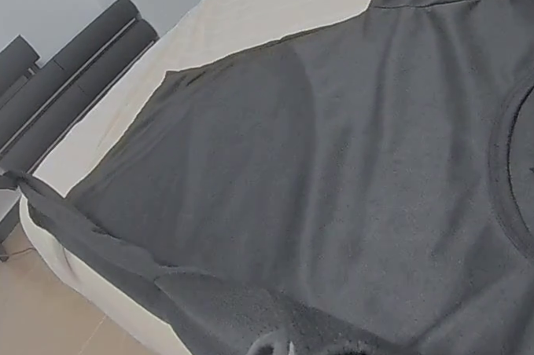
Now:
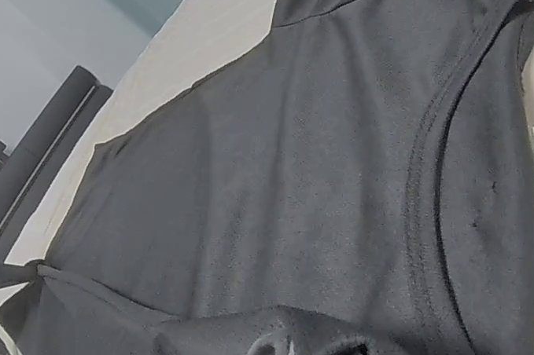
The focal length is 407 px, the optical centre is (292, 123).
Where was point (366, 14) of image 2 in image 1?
[459, 16]
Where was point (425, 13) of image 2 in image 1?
[510, 28]
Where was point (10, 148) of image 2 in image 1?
[43, 60]
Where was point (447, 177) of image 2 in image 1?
[516, 139]
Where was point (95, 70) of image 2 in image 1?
[139, 3]
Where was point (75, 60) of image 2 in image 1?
out of view
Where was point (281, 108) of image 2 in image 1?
[381, 73]
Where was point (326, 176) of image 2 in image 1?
[424, 126]
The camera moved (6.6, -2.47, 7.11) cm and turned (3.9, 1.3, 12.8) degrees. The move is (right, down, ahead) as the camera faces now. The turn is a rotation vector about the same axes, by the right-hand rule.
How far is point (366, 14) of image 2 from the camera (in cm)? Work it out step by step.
Match in image 1: (459, 16)
Lens distortion: too large to triangulate
Estimated depth ≈ 27.7 cm
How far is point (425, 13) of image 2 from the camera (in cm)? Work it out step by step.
Match in image 1: (510, 28)
Lens distortion: too large to triangulate
Estimated depth ≈ 22.8 cm
